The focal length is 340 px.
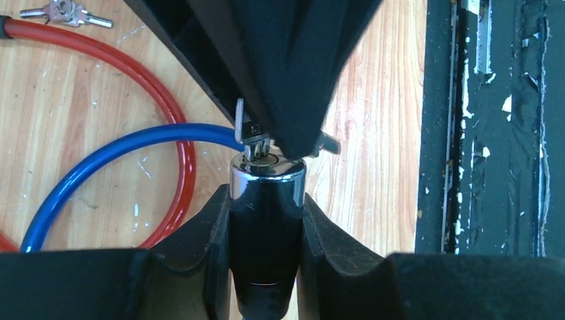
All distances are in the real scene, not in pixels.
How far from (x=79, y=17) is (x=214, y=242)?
255 millimetres

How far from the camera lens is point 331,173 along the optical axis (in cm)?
25.9

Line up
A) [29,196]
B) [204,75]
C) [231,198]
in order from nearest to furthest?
[204,75], [231,198], [29,196]

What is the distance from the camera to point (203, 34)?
79 millimetres

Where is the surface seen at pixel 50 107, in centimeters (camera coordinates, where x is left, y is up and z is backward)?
(17.7, 4.0, -24.8)

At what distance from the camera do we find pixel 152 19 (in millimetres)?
75

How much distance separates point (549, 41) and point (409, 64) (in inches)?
4.67

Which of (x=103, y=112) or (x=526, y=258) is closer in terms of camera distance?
(x=526, y=258)

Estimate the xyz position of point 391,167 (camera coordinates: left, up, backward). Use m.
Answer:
(-0.084, -0.005, -0.262)

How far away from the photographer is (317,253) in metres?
0.08

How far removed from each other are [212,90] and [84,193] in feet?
0.68

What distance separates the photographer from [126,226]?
24.4 centimetres

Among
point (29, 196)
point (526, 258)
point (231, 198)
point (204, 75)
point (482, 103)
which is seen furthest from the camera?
point (482, 103)

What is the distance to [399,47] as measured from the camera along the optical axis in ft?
0.89

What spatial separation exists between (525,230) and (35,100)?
0.39 metres

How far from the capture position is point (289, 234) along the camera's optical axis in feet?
0.35

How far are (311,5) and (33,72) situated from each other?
0.27m

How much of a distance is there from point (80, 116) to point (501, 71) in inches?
13.24

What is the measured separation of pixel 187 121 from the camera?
10.01 inches

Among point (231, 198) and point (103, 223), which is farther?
point (103, 223)

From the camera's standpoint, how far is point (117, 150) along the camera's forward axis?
239 mm

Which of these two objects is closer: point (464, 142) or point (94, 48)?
point (94, 48)

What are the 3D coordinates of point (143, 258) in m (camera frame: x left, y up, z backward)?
(0.017, -0.012, -0.040)
